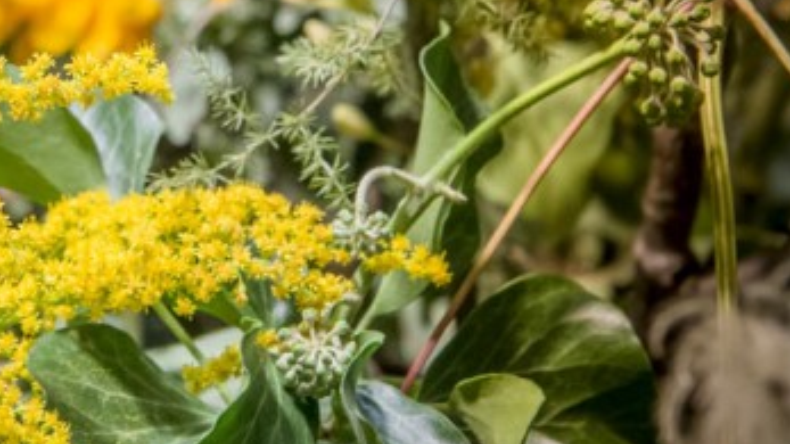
Prompt: If I'm looking through this camera, how far away is the green stem at (513,219)? Answer in mm.
Response: 494 millimeters

Prompt: In this picture, how far from the camera is the green leaf at (429,149)? Answer in mm.
Response: 491 millimeters

Prompt: What's the range from the camera to the thin twig at (709,83)? Answer in mm.
Response: 475 millimeters

